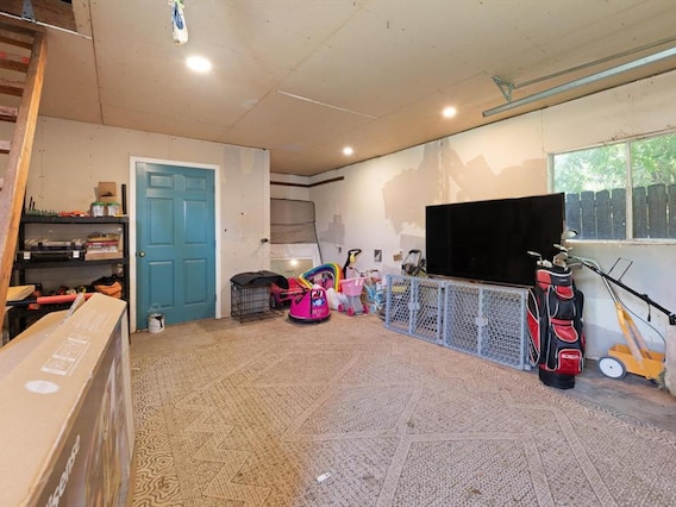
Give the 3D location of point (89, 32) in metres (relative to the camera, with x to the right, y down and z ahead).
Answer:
(-1.64, -1.46, 2.20)

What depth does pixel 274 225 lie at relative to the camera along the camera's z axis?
261 inches

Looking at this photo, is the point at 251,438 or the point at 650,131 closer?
the point at 251,438

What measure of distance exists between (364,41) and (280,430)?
262cm

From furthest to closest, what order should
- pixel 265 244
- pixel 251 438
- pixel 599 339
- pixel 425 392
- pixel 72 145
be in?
pixel 265 244
pixel 72 145
pixel 599 339
pixel 425 392
pixel 251 438

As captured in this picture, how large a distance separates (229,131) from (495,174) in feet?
10.8

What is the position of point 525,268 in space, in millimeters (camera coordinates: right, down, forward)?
(1823, 146, 3214)

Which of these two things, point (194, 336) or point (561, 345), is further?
point (194, 336)

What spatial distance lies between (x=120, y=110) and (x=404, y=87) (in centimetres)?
292

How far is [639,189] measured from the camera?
9.33ft

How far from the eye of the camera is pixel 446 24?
2.09m

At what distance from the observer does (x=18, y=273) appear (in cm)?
343

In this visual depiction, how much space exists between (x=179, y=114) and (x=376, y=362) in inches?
131

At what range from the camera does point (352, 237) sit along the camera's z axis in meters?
6.10

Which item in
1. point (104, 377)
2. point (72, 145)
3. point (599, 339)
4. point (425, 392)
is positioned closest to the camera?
point (104, 377)

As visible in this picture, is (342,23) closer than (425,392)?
Yes

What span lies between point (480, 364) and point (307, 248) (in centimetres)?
443

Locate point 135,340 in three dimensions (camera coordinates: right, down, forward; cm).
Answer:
(-230, 99, 377)

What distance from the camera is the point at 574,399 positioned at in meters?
2.42

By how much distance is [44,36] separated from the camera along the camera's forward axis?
2197 millimetres

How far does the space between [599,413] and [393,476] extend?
1585mm

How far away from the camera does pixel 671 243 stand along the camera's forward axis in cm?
265

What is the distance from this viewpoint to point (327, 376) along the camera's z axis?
282cm
